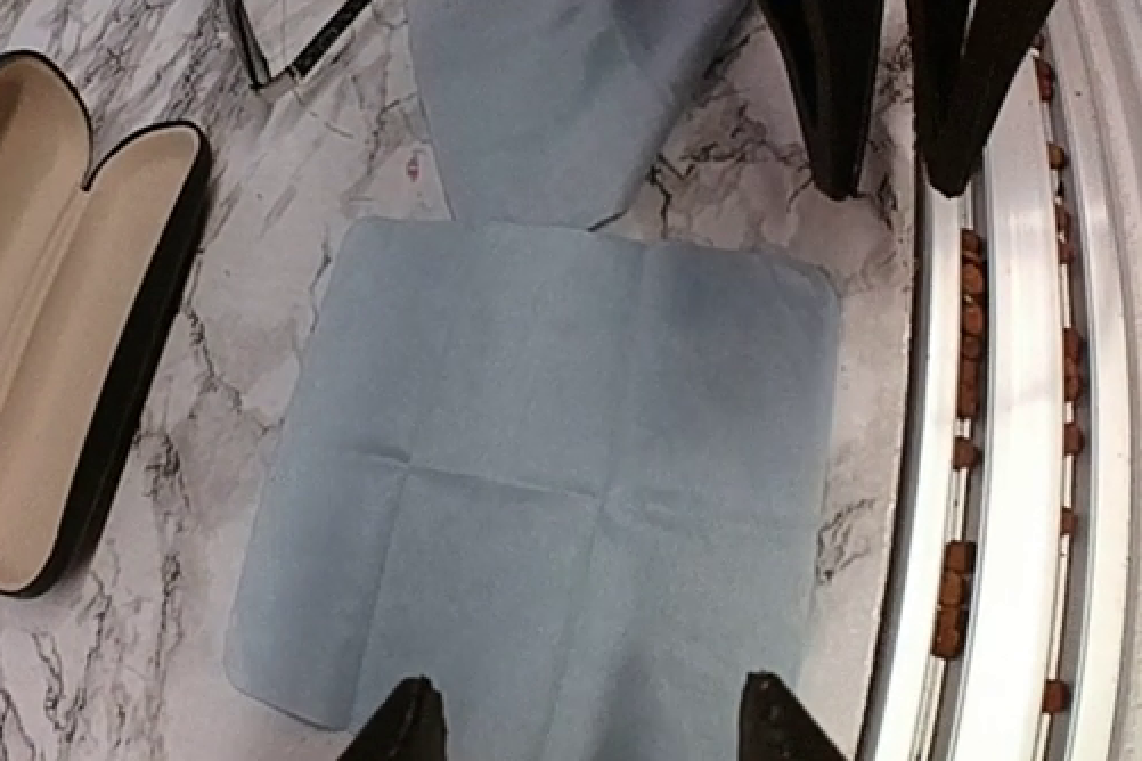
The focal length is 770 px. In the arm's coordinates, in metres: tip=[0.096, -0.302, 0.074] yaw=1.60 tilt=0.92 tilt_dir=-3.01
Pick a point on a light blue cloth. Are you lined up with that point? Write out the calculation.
Light blue cloth: at (545, 491)
Spot straight below the gripper: (633, 700)
Error right in the picture ≈ -0.019 m
Error up in the picture ≈ 0.049 m
Picture right, in the arm's axes = (cos(yaw), sin(yaw)) = (cos(1.60), sin(1.60)) = (-0.029, 1.000)
Picture up, in the arm's axes = (-sin(yaw), cos(yaw)) = (-1.000, -0.029)
Move = error right * picture right + error up * picture up = -0.019 * (-0.029, 1.000) + 0.049 * (-1.000, -0.029) = (-0.048, -0.020) m
Goal = tip + move = (0.096, -0.302) + (-0.048, -0.020) = (0.048, -0.322) m
Distance to move = sqrt((-0.048)^2 + (-0.020)^2) = 0.052 m
Lined up (within 0.02 m)? 0.052 >= 0.02, so no
